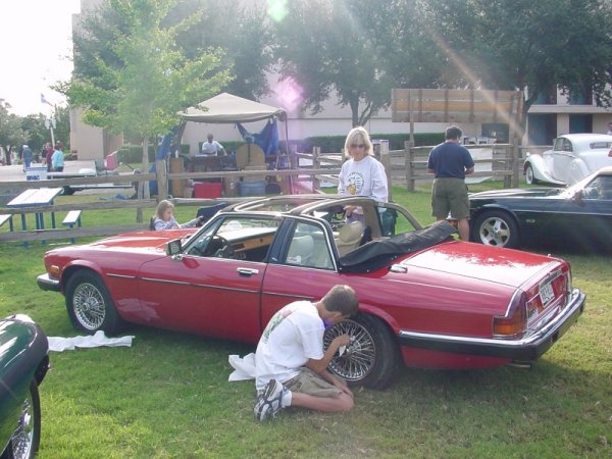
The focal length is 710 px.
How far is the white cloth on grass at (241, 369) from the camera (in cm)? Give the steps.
Endpoints: (237, 354), (237, 381)
Real span ≈ 19.8 cm
Apparent span = 381 − 354 = 27 px
Depth = focal length × real span ÷ apparent span = 710 × 19.8 ÷ 27 = 520.7 cm
